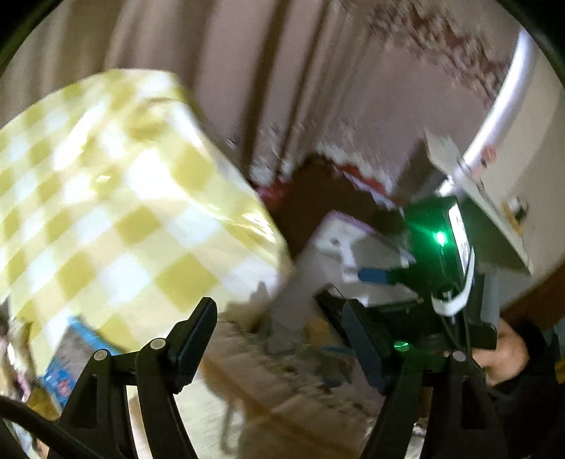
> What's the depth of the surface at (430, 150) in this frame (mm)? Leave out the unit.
549
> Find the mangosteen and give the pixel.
not visible
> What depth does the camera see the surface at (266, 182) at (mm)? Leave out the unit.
1131
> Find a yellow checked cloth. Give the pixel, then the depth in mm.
(117, 205), 247mm
